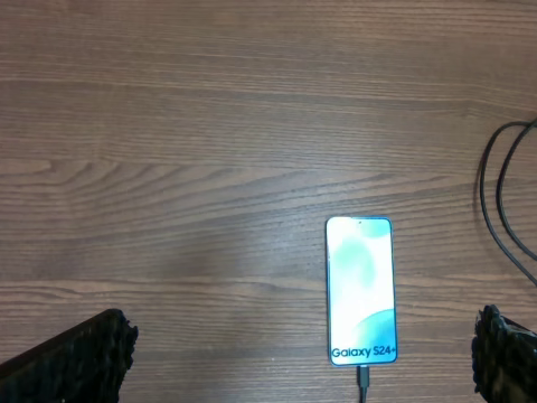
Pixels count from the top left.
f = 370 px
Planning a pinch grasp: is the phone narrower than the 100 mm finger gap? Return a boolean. true
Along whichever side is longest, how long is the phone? 158 mm
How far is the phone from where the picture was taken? 407 mm
